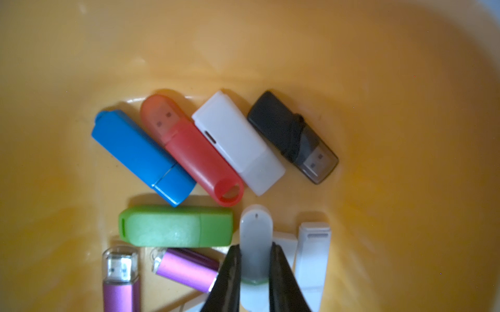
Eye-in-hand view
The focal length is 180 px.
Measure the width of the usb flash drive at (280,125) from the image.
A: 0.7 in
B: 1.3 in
A
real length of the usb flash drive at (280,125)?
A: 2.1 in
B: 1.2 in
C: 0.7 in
A
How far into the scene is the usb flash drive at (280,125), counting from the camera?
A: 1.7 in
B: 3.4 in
B
